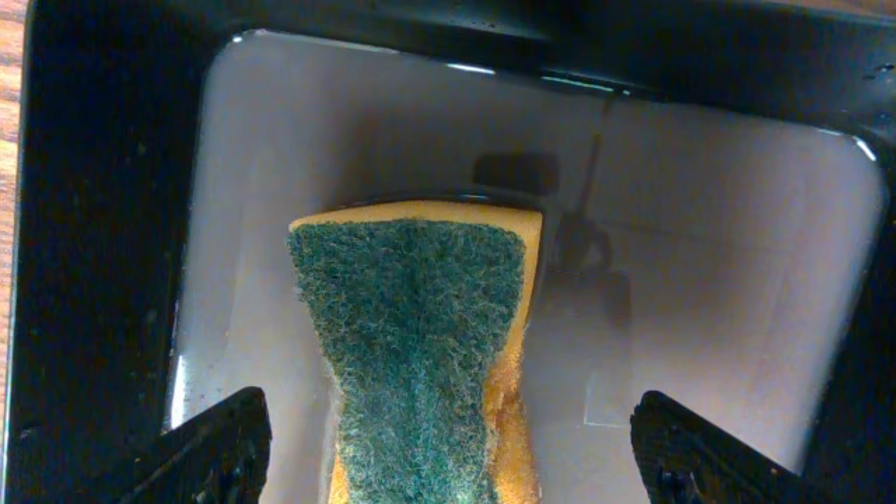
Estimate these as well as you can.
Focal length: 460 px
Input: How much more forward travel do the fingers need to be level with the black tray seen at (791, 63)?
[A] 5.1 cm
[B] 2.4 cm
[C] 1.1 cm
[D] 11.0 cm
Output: B
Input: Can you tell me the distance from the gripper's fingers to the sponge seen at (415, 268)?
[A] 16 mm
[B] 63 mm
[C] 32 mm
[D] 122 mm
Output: C
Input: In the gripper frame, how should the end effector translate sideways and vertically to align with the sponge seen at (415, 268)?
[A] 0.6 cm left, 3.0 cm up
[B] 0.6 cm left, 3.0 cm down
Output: A
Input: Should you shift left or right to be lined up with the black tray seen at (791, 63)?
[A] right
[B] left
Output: A
